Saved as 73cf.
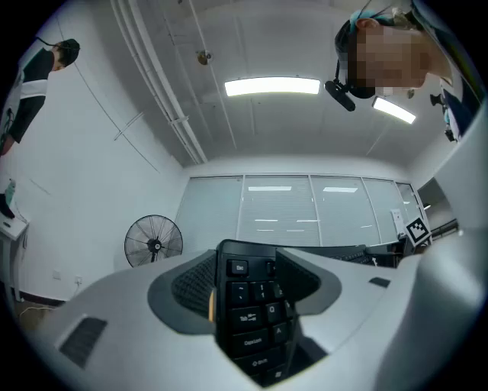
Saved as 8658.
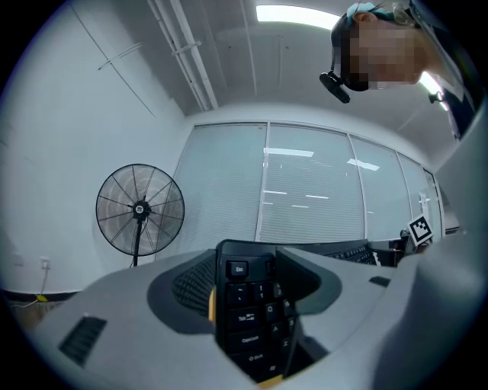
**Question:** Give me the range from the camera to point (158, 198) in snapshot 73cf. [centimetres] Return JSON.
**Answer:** {"value_cm": 117.0}

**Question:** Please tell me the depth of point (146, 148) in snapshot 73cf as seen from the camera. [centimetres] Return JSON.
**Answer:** {"value_cm": 99.4}

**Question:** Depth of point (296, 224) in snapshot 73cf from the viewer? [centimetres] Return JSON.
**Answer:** {"value_cm": 97.9}

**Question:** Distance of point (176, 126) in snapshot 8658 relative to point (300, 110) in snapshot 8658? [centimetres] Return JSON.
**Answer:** {"value_cm": 155.9}

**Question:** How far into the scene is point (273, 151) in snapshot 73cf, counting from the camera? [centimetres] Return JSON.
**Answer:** {"value_cm": 145.8}

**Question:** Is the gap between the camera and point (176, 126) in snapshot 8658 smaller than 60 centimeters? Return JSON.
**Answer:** {"value": false}

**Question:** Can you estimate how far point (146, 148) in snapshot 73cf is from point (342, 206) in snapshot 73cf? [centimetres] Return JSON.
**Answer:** {"value_cm": 218.9}

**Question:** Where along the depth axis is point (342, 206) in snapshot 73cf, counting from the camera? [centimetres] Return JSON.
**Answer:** {"value_cm": 96.7}

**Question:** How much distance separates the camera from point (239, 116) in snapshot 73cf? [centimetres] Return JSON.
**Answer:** {"value_cm": 148.8}

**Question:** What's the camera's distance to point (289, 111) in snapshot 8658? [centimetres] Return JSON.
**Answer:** {"value_cm": 115.4}

